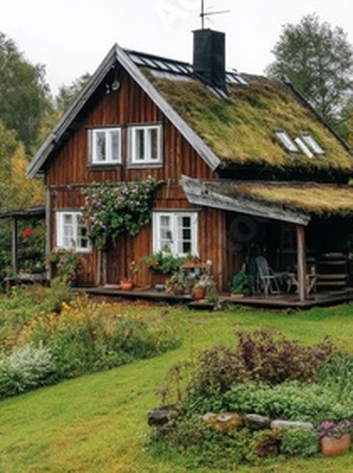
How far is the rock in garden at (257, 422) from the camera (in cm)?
979.7
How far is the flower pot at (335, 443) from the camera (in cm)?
930.5
